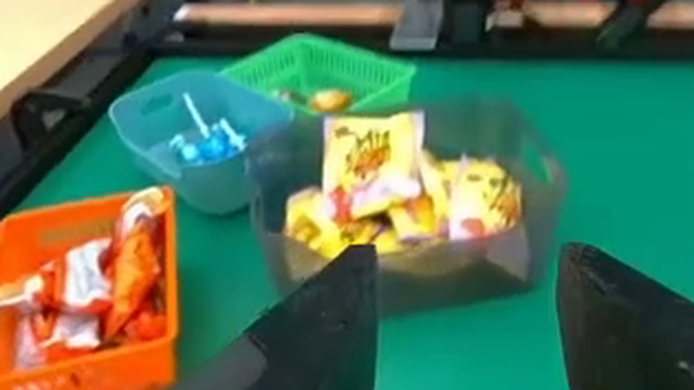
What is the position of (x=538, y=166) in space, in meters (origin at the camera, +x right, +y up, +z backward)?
(0.129, 0.020, -0.475)

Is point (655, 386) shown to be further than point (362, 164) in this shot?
No

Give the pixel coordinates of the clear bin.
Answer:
[540,203]

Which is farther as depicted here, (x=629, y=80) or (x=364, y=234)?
(x=629, y=80)

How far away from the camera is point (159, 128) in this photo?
643mm

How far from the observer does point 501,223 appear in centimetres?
46.0

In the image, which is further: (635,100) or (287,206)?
(635,100)

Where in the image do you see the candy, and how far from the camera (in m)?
(375, 181), 0.509 m

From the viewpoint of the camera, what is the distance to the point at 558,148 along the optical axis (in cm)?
61.0

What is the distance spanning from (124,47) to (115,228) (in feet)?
1.311

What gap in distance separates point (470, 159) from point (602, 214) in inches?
4.23

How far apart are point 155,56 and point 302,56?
21.2cm

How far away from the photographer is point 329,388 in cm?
7.0

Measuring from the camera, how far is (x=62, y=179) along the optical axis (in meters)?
0.630

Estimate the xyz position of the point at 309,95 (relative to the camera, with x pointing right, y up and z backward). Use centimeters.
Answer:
(-3.7, 9.9, -71.0)

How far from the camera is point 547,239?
0.452m

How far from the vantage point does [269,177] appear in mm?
525

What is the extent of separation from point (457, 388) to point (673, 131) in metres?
0.349

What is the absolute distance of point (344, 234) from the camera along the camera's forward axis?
50.6 cm
